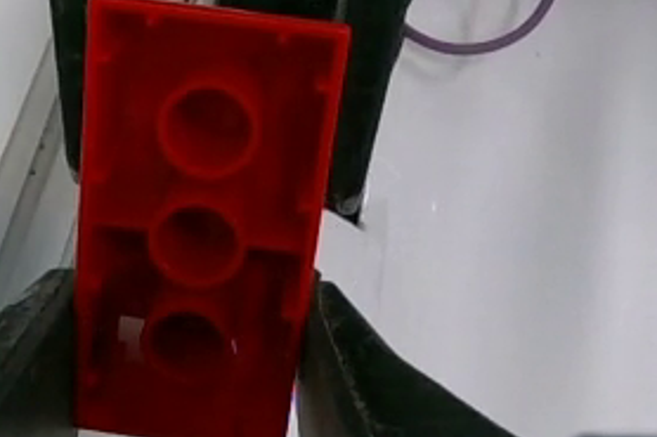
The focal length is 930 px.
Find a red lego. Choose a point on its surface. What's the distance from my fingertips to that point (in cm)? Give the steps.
Where the fingertips would meet: pixel (186, 296), depth ≈ 14.9 cm
Red lego: pixel (211, 107), depth ≈ 12.3 cm
Ahead = object depth - fingertip depth = 12.3 - 14.9 = -2.6 cm
Right of the fingertips ≈ 0.4 cm
Down from the fingertips ≈ -2.8 cm
Total distance = √(ahead² + right² + down²) = √((-2.6)² + 0.4² + (-2.8)²) = 3.8 cm
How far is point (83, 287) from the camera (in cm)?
13.2
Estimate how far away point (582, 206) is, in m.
0.60
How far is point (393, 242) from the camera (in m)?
0.53
